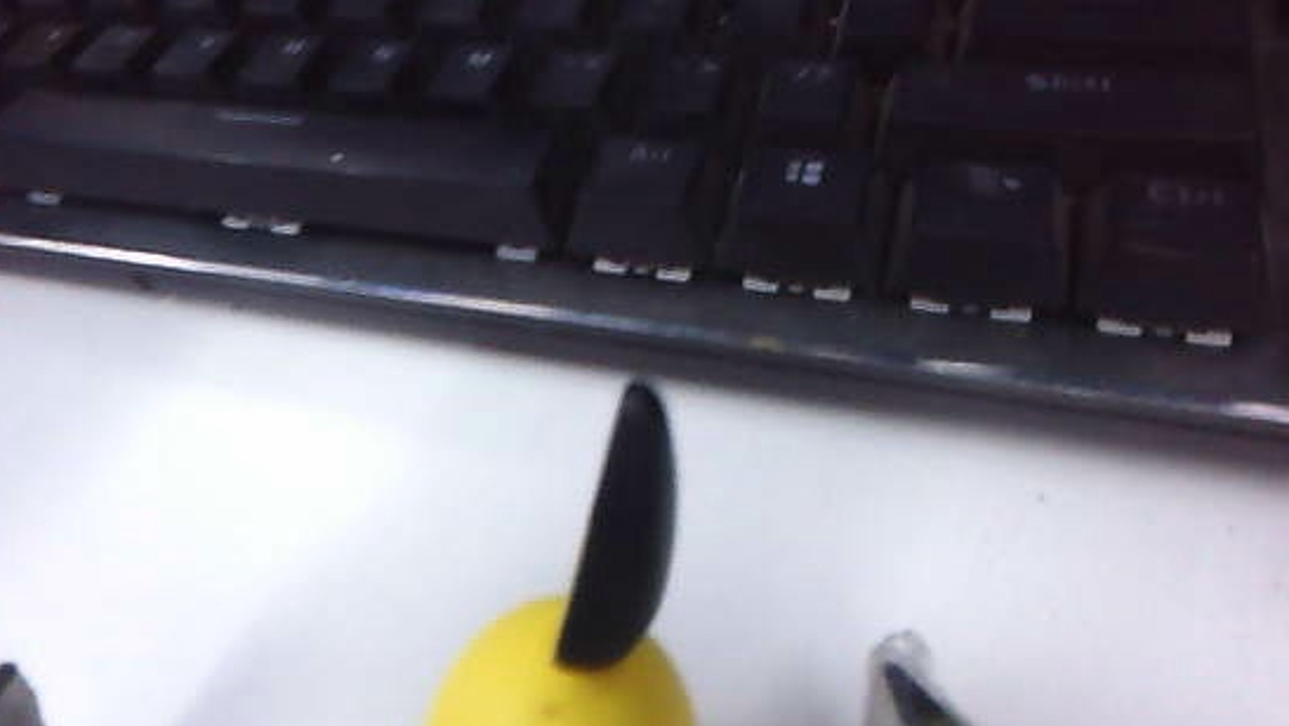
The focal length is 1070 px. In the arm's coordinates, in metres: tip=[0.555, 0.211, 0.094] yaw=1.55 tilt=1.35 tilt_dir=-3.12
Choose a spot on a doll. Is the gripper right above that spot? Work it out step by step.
Doll: pixel (559, 722)
Going straight down, the gripper lands at: (468, 713)
Offset right in the picture ≈ 0.009 m
Offset up in the picture ≈ -0.002 m
Picture right, in the arm's axes = (cos(yaw), sin(yaw)) = (cos(1.55), sin(1.55)) = (0.021, 1.000)
Picture up, in the arm's axes = (-sin(yaw), cos(yaw)) = (-1.000, 0.021)
Move = offset right * picture right + offset up * picture up = 0.009 * (0.021, 1.000) + (-0.002) * (-1.000, 0.021) = (0.002, 0.009) m
Target = tip + move = (0.555, 0.211) + (0.002, 0.009) = (0.557, 0.220) m
Length of the move = sqrt(0.002^2 + 0.009^2) = 0.009 m
Lined up (within 0.02 m)? 0.009 < 0.02, so yes
